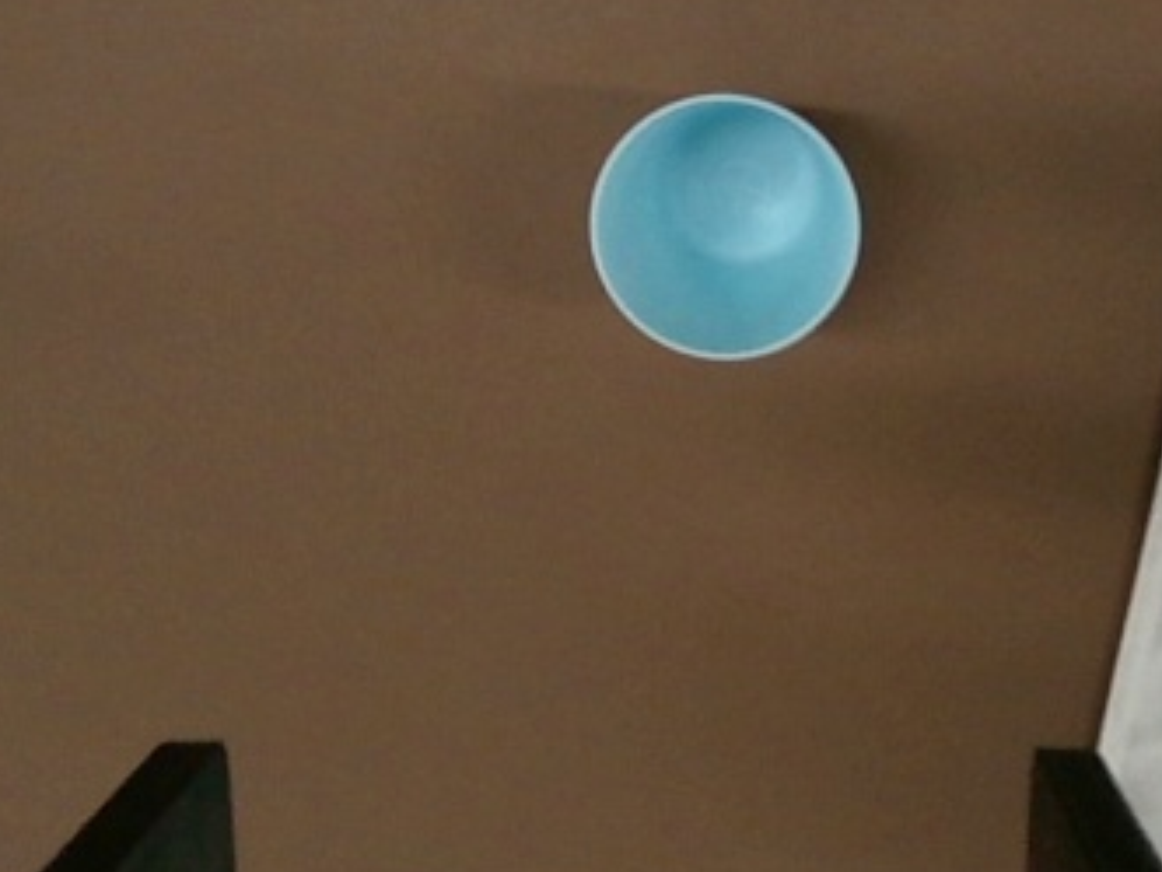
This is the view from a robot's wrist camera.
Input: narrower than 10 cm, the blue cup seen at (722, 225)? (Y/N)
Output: Y
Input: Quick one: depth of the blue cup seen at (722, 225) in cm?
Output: approx. 46.3 cm
